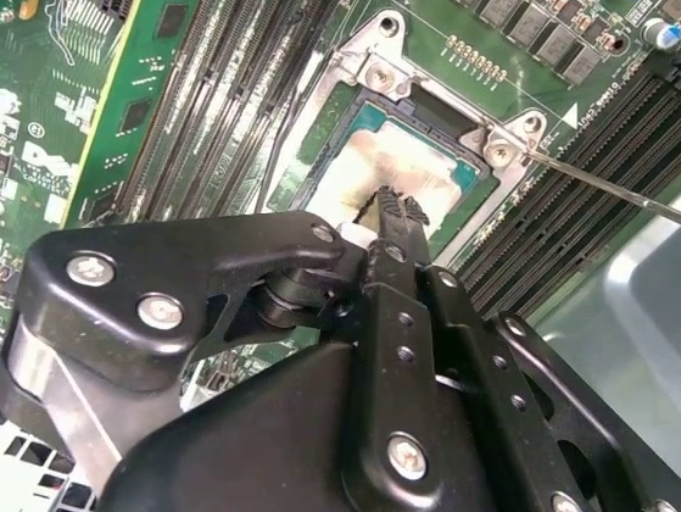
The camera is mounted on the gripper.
pixel [141, 188] distance from lens ... 16.8 cm
pixel [55, 222] depth beyond pixel [249, 0] ... 4.7 cm
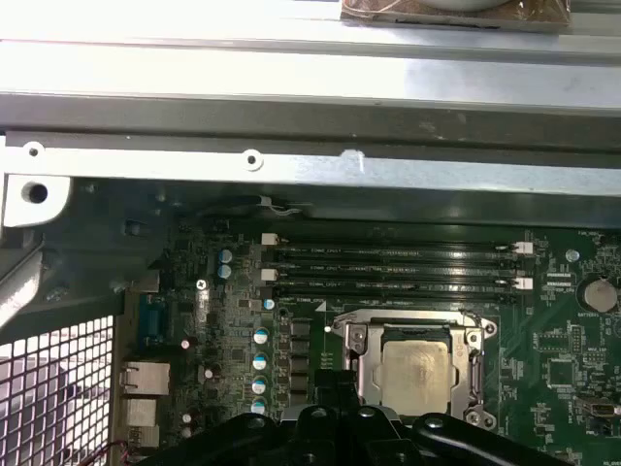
pixel [570, 359] distance from lens ... 23.4 cm
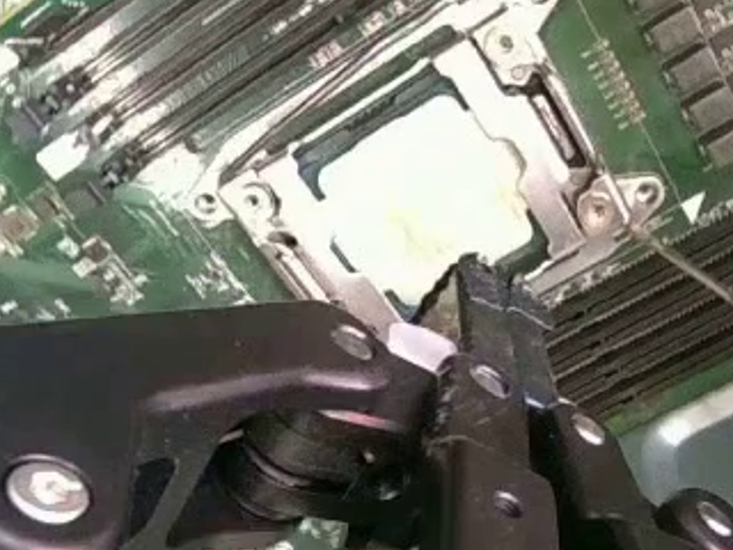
pixel [5, 88] distance from lens ... 22.3 cm
